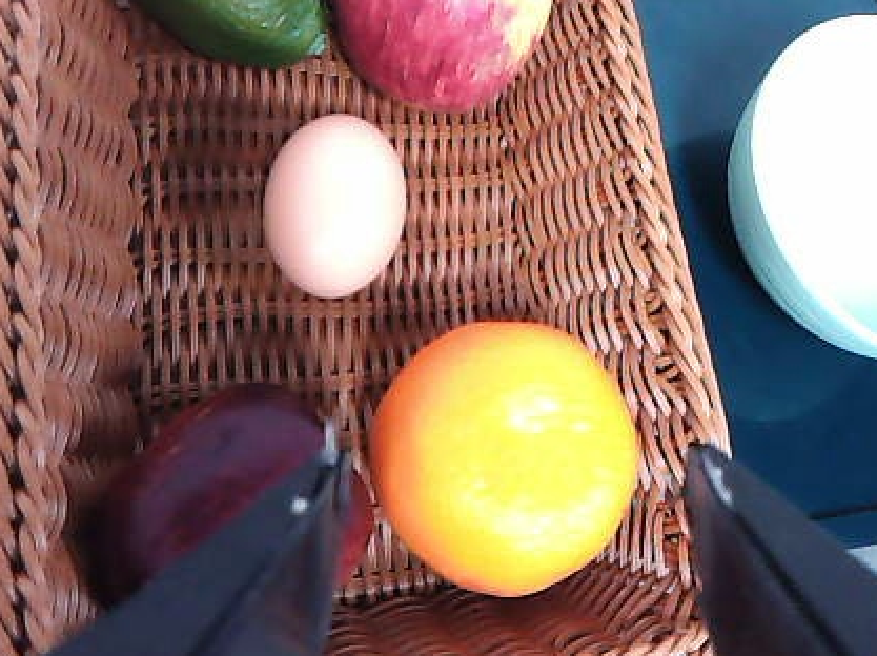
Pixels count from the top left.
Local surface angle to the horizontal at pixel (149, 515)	41 degrees
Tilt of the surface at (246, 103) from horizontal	3 degrees
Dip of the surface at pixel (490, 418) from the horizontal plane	13 degrees
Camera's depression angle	69 degrees
